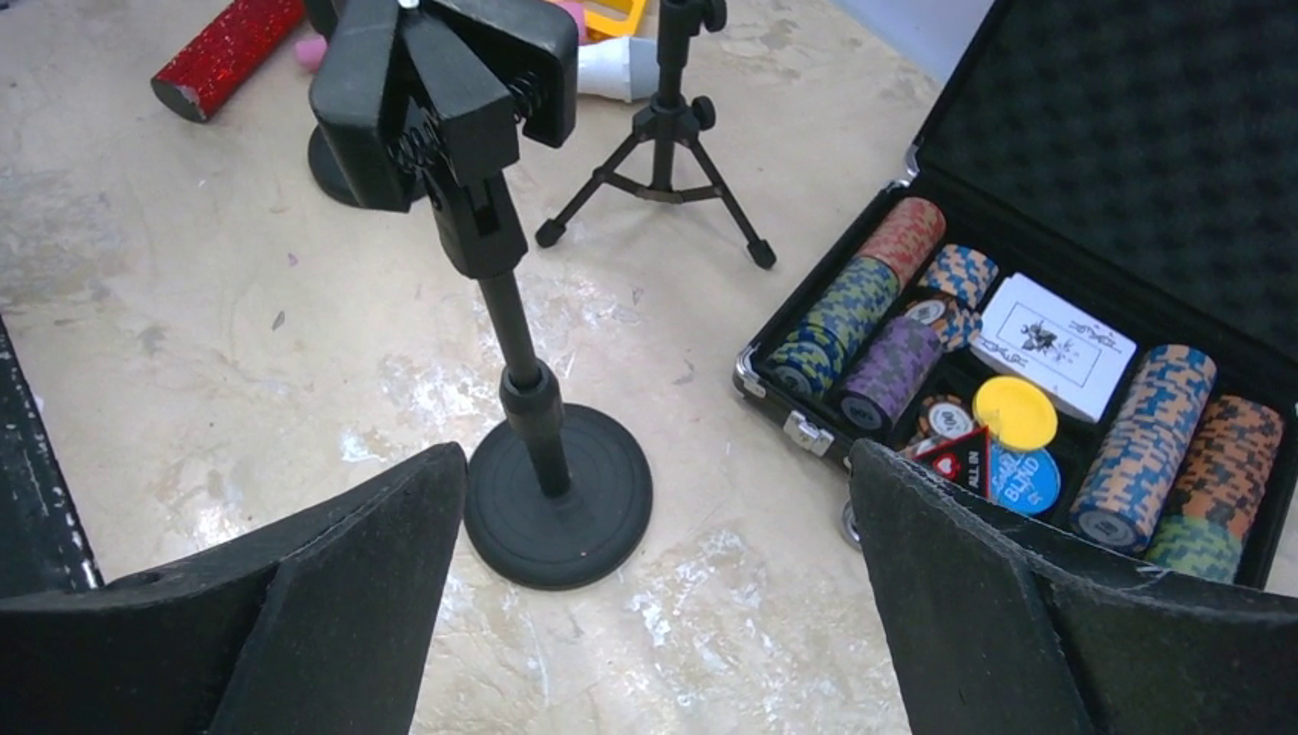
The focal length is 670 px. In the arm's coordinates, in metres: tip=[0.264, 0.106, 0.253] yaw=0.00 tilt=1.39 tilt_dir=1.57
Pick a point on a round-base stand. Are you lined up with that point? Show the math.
Round-base stand: at (551, 542)
Spot straight below the gripper: (633, 674)
Error right in the image ≈ -0.046 m
Error up in the image ≈ 0.063 m
Image right, in the arm's axes = (cos(yaw), sin(yaw)) = (cos(0.00), sin(0.00)) = (1.000, 0.000)
Image up, in the arm's axes = (-sin(yaw), cos(yaw)) = (0.000, 1.000)
Move = error right * image right + error up * image up = -0.046 * (1.000, 0.000) + 0.063 * (0.000, 1.000) = (-0.046, 0.063) m
Target = tip + move = (0.264, 0.106) + (-0.046, 0.063) = (0.218, 0.169) m
Distance to move = sqrt((-0.046)^2 + 0.063^2) = 0.078 m
Lined up (within 0.02 m)? 0.078 >= 0.02, so no
